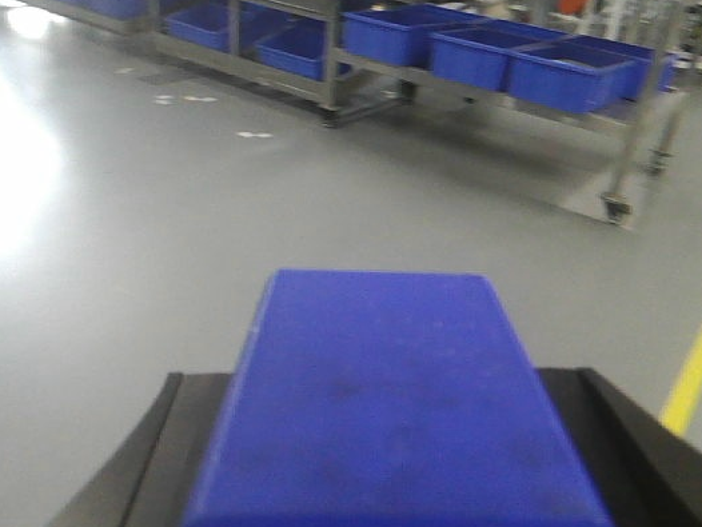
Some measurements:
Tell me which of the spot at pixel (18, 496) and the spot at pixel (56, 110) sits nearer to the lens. The spot at pixel (18, 496).
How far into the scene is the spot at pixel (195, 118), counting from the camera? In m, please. 3.10 m.
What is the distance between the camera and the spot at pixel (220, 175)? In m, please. 2.56 m.
